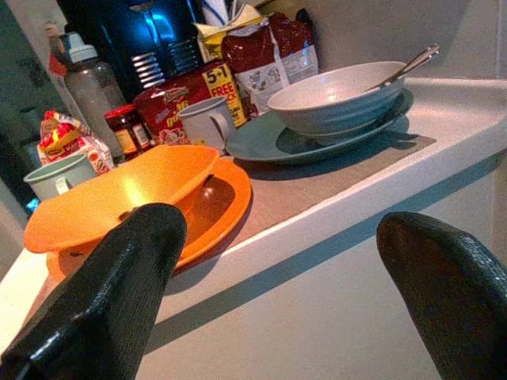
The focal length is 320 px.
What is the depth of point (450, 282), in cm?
6.9
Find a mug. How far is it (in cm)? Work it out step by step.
Pixel: (207, 120)
Edge pixels: (187, 136), (232, 120)
Apparent size = √((232 - 187)² + (136 - 120)²) = 48 px
Real size ≈ 7.1 cm
Distance from the camera = focal length × real size / apparent size = 320 × 7.1 / 48 = 47.3 cm
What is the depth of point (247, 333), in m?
0.33
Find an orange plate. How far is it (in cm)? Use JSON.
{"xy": [220, 206], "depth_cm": 31.5}
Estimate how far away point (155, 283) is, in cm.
8.0
